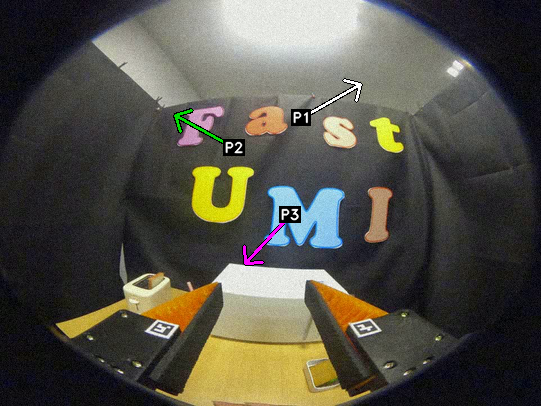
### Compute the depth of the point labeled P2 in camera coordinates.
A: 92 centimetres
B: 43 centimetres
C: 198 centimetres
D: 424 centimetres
A: 92 centimetres

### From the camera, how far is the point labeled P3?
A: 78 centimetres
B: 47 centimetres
A: 78 centimetres

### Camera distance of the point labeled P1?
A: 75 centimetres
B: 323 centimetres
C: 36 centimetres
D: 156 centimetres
D: 156 centimetres

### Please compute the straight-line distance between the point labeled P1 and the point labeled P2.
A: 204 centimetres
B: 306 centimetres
A: 204 centimetres

